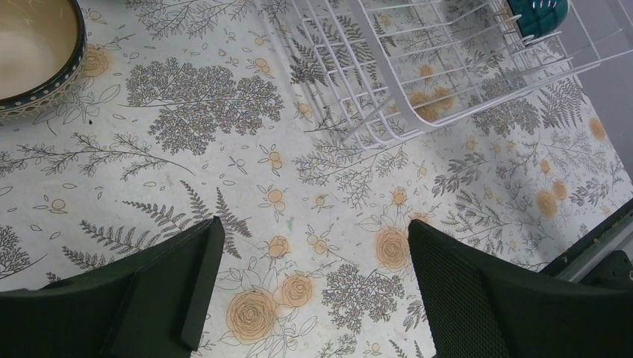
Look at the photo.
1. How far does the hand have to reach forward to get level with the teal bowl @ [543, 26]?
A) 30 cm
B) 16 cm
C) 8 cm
A)
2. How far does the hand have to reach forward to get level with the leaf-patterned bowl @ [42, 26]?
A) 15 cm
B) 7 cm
A)
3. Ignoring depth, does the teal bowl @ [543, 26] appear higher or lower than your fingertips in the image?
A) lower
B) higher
B)
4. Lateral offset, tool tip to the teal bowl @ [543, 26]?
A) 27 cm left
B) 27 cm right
B)
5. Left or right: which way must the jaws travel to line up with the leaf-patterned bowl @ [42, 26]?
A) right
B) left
B)
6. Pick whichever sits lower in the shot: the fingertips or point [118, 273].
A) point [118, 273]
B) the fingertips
A)
